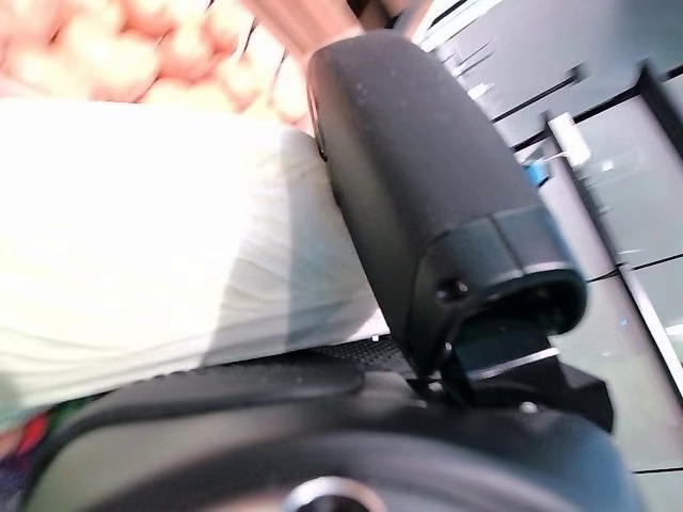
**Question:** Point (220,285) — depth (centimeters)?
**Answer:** Around 8.6cm.

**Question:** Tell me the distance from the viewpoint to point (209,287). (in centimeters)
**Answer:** I'd say 8.6cm.

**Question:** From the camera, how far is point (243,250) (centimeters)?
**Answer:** Somewhere near 8.8cm.

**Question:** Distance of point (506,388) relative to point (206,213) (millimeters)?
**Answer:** I get 79mm.

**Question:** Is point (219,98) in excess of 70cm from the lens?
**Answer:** no

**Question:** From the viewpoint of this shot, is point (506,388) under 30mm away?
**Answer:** no

